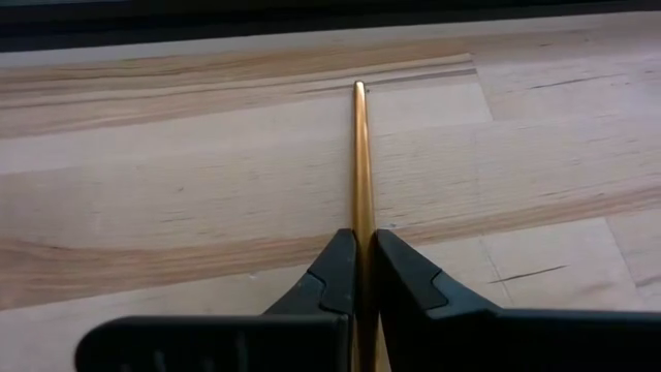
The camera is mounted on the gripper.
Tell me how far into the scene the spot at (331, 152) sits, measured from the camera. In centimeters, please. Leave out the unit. 11.5
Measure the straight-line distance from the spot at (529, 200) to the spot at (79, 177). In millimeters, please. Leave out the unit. 149
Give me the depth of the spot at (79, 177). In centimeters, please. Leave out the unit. 10.5
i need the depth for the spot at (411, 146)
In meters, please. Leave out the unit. 0.118
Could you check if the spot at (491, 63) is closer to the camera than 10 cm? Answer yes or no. No.
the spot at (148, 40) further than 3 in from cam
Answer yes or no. Yes.
